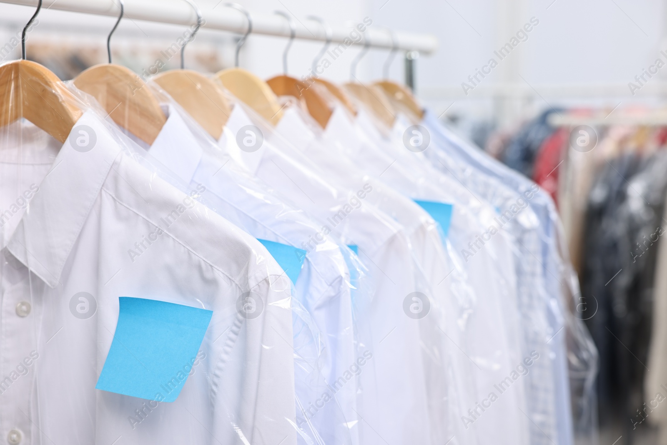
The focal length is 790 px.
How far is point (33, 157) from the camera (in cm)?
63.5
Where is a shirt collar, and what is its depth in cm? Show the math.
Position in the image: (65, 199)
Endpoints: (31, 270), (101, 121)
Apparent size = √((101 - 31)² + (270 - 121)²) = 165 px
Actual size ≈ 12.3 cm
Depth = focal length · actual size / apparent size = 790 · 12.3 / 165 = 58.9 cm
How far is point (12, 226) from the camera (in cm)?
60.0
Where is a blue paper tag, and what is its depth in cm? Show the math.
Position in the image: (153, 349)
Endpoints: (117, 393), (188, 306)
Apparent size = √((188 - 117)² + (393 - 306)²) = 112 px
Actual size ≈ 8.0 cm
Depth = focal length · actual size / apparent size = 790 · 8.0 / 112 = 56.4 cm
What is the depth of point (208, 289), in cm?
57.5
